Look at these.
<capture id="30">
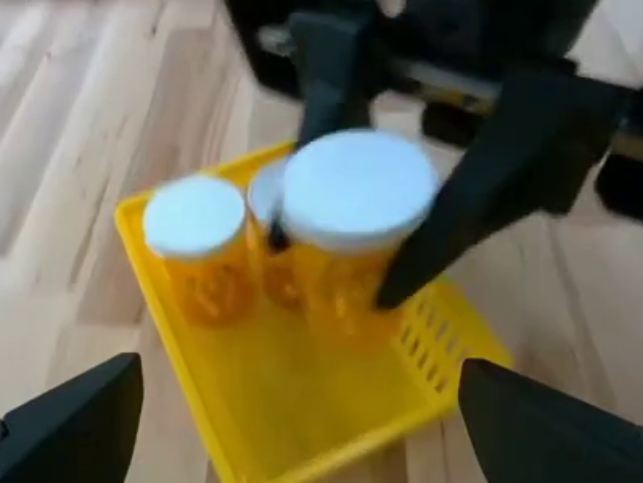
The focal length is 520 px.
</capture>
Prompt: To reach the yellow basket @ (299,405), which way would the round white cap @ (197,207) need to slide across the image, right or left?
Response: right

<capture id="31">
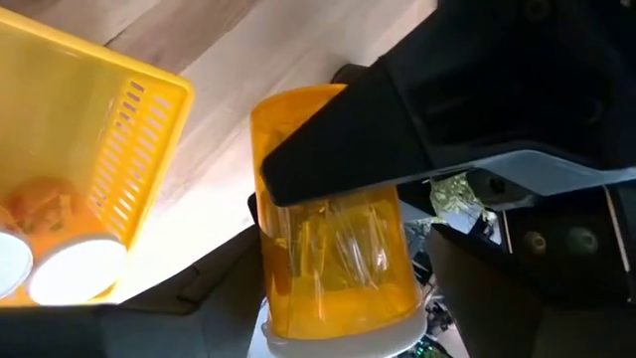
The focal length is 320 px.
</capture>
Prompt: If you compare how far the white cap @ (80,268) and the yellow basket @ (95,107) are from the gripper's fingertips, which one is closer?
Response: the white cap

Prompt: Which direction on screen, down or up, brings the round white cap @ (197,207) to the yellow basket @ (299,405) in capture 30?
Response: down

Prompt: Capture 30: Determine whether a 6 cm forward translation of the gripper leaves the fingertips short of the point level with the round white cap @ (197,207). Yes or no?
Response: yes

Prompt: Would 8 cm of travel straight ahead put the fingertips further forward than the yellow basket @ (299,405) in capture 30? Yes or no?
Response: no

